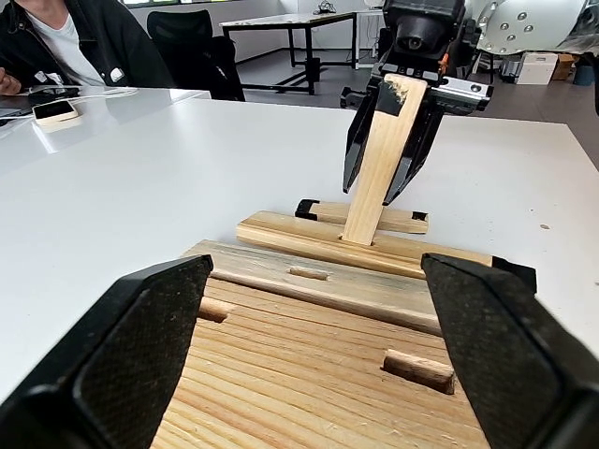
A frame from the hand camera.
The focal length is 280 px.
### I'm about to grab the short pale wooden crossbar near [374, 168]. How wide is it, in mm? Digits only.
24

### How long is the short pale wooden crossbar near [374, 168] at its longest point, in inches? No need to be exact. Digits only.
5

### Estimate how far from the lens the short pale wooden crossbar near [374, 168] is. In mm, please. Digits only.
202

